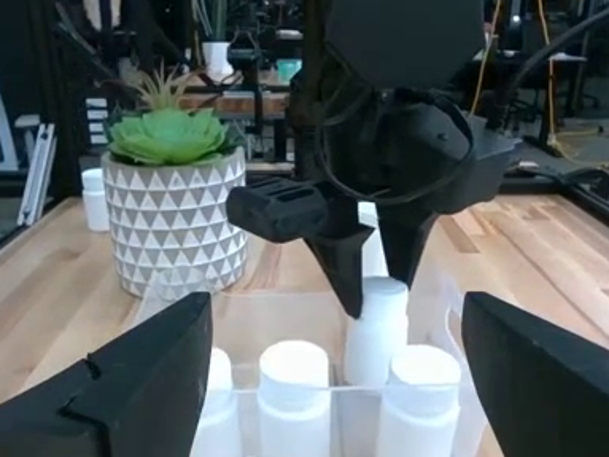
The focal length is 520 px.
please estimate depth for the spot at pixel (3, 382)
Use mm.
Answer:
The camera is 367 millimeters from the spot at pixel (3, 382).
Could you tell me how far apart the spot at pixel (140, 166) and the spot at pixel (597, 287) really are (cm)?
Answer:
My estimate is 44 centimeters.
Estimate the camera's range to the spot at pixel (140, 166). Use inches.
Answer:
About 17 inches.
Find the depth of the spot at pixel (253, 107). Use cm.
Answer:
It's 165 centimeters away.
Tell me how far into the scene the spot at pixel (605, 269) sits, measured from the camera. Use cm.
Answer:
I'd estimate 53 centimeters.
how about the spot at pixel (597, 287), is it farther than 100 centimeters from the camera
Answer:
no
